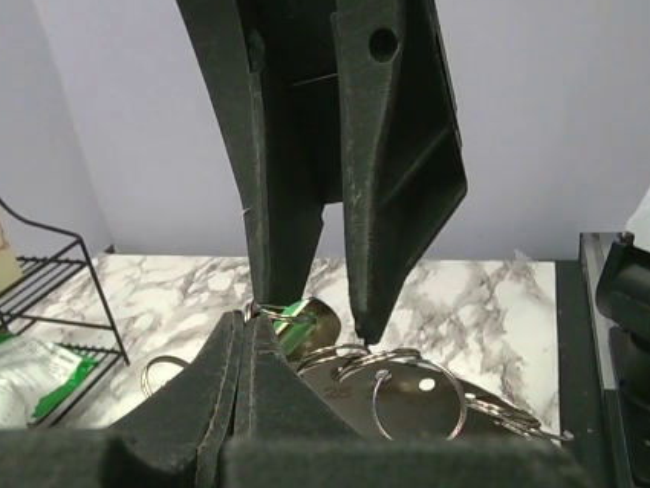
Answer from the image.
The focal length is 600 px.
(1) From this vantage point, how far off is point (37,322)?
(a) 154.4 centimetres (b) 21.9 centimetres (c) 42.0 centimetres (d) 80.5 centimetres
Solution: d
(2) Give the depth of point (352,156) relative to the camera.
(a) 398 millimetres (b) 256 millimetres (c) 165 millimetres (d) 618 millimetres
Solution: c
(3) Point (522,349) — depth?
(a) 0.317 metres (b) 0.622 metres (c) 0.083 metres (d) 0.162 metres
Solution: b
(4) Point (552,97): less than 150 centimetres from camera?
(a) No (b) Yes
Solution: b
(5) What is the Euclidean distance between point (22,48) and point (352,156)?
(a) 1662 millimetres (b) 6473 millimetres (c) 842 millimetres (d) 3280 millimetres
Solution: c
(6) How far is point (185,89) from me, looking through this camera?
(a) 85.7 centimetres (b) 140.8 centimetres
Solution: a
